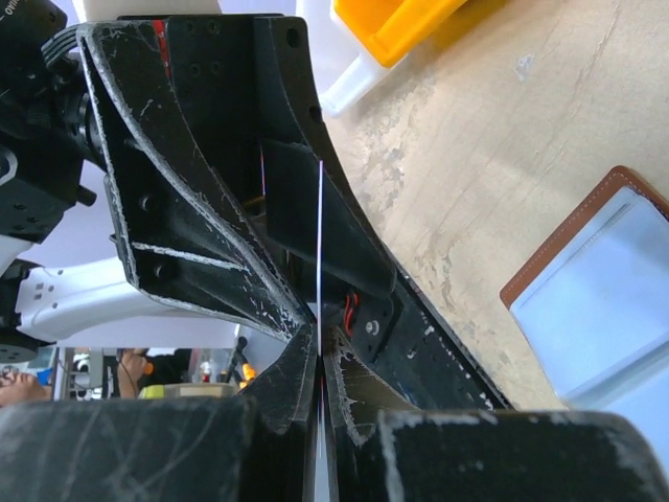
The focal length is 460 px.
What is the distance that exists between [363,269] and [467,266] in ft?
0.531

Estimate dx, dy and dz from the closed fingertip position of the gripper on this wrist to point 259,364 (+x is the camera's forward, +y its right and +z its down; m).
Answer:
(0.607, -0.121, 0.162)

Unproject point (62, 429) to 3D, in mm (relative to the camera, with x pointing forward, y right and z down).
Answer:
(32, -20, 13)

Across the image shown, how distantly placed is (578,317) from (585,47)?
0.149m

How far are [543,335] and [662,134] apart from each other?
113 millimetres

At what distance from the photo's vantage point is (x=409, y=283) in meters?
0.391

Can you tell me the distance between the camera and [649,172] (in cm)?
21.6

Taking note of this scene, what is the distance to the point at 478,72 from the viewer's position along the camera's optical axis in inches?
13.08

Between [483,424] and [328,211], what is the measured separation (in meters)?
0.159

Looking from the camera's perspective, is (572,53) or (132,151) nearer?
(132,151)

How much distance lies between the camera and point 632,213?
20.9 centimetres

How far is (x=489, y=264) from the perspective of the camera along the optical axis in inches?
12.06

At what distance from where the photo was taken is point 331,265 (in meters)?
0.197

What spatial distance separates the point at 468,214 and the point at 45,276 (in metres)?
0.391

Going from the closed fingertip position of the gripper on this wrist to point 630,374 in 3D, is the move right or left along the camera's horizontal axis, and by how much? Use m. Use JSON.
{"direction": "right", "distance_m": 0.137}

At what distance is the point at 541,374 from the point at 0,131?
1.043 ft

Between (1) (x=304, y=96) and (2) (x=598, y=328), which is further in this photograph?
(2) (x=598, y=328)

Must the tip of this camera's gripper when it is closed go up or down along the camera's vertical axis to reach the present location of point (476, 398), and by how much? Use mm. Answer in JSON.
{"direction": "down", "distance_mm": 71}

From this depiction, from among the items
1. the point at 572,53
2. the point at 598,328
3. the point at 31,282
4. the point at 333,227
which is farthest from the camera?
the point at 31,282

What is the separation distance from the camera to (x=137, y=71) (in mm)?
143

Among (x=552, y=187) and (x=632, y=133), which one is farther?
(x=552, y=187)

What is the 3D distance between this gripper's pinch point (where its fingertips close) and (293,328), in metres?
0.010

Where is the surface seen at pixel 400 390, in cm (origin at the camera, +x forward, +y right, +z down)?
(37.1, 5.4, 11.5)

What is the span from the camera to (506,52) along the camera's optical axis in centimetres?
30.9

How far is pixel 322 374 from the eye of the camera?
101 mm

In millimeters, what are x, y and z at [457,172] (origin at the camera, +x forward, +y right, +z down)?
(346, 93, -60)

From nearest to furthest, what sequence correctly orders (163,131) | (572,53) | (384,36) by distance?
(163,131)
(572,53)
(384,36)
